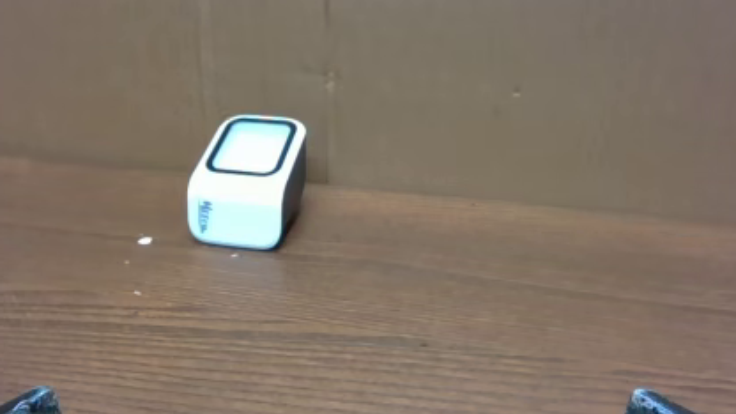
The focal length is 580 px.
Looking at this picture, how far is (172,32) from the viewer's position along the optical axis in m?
0.620

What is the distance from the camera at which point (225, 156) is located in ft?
1.727

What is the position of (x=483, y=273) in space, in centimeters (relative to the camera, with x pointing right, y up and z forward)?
(9.8, -5.6, 49.3)

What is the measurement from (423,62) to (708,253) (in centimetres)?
32.0

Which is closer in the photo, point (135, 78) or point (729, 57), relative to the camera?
point (729, 57)

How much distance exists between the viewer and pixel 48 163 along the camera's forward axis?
2.283 feet

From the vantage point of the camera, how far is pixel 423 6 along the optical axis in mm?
567

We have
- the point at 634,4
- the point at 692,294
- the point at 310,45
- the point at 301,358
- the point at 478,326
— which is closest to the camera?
the point at 301,358

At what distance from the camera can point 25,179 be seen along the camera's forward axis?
64.7 cm

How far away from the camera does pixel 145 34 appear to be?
0.626 metres

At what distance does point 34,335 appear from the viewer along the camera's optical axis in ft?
1.292

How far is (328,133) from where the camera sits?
635 mm

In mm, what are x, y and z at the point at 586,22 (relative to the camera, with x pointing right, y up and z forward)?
(204, 173, 549)

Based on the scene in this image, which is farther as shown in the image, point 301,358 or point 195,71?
point 195,71

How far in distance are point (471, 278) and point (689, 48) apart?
300 millimetres

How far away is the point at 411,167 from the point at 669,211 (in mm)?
269

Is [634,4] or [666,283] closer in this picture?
[666,283]

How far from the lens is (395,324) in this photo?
0.423 meters

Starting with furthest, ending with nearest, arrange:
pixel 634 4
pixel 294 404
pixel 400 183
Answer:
pixel 400 183, pixel 634 4, pixel 294 404

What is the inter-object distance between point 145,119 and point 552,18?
45.9 centimetres

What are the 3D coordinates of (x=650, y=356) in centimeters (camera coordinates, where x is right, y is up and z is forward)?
(19.2, -10.2, 40.0)

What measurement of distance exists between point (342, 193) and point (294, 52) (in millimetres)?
160

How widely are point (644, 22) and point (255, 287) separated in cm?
42.5
